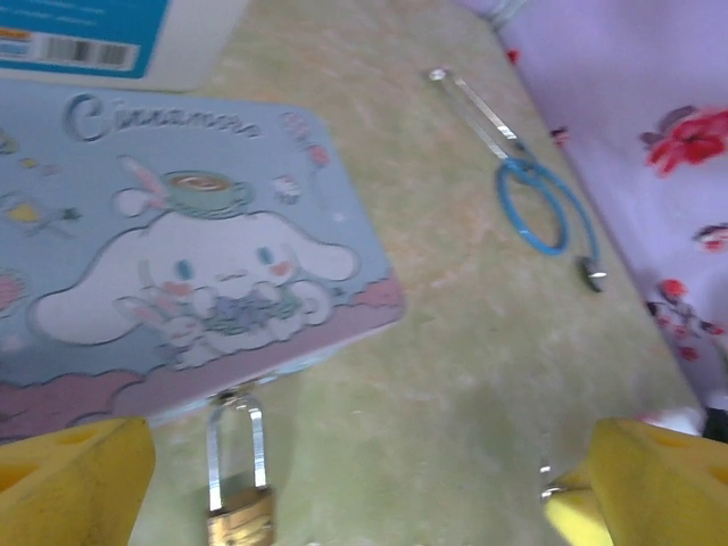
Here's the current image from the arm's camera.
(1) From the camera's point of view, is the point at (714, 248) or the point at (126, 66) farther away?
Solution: the point at (714, 248)
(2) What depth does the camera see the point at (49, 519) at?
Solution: 0.065 m
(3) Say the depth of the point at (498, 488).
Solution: 0.305 m
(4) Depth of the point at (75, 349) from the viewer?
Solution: 0.133 m
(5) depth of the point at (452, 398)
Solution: 0.318 m
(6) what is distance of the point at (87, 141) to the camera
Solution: 0.163 m
